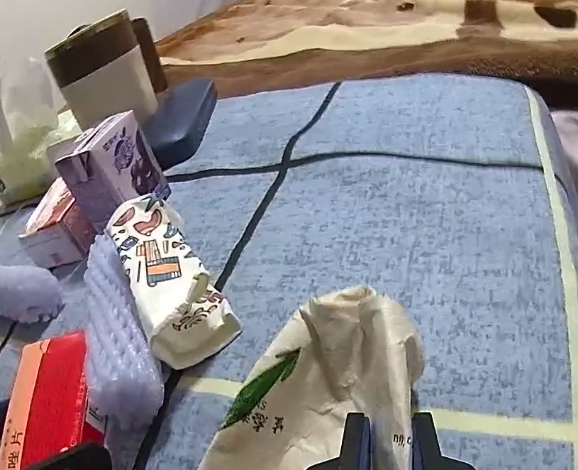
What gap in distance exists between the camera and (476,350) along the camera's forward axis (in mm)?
141

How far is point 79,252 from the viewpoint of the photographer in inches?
10.87

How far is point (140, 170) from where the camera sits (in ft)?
0.90

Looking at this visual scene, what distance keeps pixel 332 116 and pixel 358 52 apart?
0.33m

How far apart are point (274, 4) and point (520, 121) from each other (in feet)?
3.24

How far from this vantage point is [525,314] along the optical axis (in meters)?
0.14

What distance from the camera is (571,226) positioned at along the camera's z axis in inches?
6.96

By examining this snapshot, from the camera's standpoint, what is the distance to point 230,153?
314 mm

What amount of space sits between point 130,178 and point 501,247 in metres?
0.22

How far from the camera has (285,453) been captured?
12.1 cm

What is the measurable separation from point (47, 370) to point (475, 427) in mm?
185

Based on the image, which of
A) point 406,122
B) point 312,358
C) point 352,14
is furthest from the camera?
point 352,14

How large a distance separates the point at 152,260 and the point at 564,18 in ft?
2.50

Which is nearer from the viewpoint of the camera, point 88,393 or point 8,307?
point 88,393

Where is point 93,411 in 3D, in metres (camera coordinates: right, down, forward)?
(-0.086, 0.068, 0.161)

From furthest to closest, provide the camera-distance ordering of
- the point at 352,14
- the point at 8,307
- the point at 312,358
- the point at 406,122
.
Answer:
the point at 352,14 > the point at 406,122 > the point at 8,307 > the point at 312,358

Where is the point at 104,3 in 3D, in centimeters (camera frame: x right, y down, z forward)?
(-78.8, -96.4, 149.4)

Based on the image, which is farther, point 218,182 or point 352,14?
point 352,14

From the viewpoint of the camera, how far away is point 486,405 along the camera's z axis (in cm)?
12.4

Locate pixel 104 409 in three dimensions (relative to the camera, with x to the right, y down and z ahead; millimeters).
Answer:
(-73, 61, 146)

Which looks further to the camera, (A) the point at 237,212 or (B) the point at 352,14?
(B) the point at 352,14

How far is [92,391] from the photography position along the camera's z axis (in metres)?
0.14

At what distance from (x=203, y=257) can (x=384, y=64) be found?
385 mm
